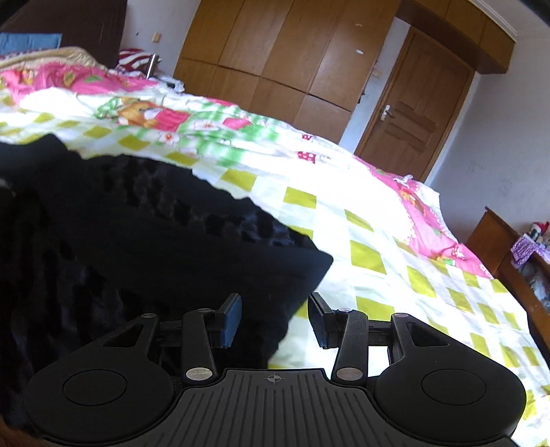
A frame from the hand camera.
Prompt: Please estimate how far pixel [449, 80] lies from pixel [188, 47]. In cm, please. Tell me briefly.
Response: Straight-line distance, pixel [449, 80] to pixel [188, 47]: 267.3 cm.

Prompt: Please tell me the depth of pixel [87, 368] as seen from the camera. In cm, please. Tell me briefly.
Response: Along the camera's viewing axis, pixel [87, 368] is 4.6 cm out.

Prompt: What's the z-distance of pixel [344, 364] from the camera? In cm, please. Tell me briefly.
Response: From where the picture was taken, pixel [344, 364] is about 6.2 cm away.

Prompt: Do you think pixel [112, 215] or pixel [449, 80] is closer to the camera? Tell me briefly.
Response: Of pixel [112, 215] and pixel [449, 80], nearest the camera position is pixel [112, 215].

Prompt: 100 cm: is pixel [188, 47] farther than that from the camera?
Response: yes

Prompt: So how far away from us is pixel [125, 150] in this picture? In cm, please. Tell me briefly.
Response: The distance from the camera to pixel [125, 150] is 38.3 cm.

